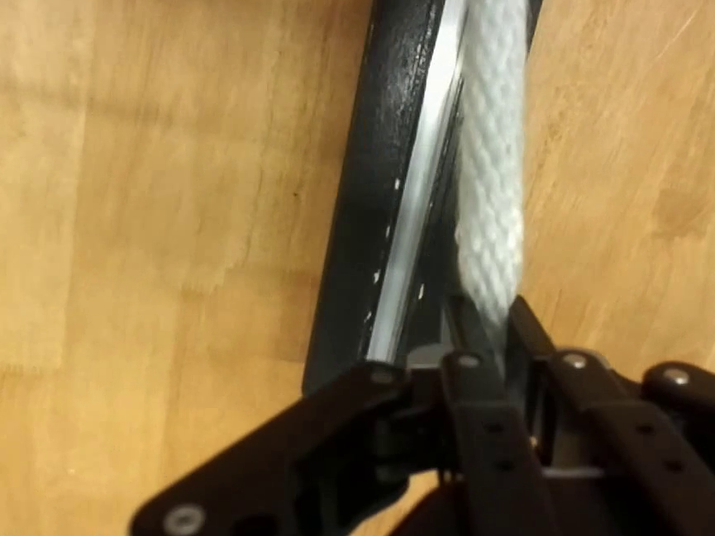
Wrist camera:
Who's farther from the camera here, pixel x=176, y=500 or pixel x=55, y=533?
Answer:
pixel x=55, y=533
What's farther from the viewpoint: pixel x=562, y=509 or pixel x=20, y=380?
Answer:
pixel x=20, y=380
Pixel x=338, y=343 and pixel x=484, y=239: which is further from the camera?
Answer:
pixel x=338, y=343
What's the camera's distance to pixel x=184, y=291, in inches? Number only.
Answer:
13.0
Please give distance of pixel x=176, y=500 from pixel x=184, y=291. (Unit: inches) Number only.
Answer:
9.9
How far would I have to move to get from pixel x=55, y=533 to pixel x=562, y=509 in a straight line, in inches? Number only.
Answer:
14.8
